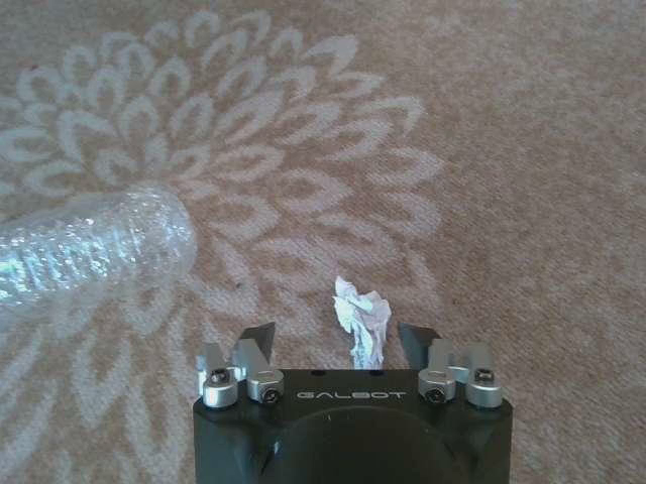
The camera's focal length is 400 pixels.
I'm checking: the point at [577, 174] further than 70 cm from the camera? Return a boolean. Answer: false
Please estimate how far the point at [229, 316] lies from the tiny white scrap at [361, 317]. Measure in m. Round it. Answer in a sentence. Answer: distance from the point at [229, 316] to the tiny white scrap at [361, 317] is roughly 0.09 m
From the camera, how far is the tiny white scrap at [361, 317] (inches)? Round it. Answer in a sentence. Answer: The tiny white scrap at [361, 317] is at a depth of 9 in.
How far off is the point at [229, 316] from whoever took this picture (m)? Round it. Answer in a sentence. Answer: Seen from the camera, the point at [229, 316] lies at a depth of 0.25 m.
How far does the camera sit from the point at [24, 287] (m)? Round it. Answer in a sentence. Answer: The point at [24, 287] is at a depth of 0.28 m.
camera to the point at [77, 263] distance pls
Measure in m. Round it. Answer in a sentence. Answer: The camera sees the point at [77, 263] at a depth of 0.28 m.
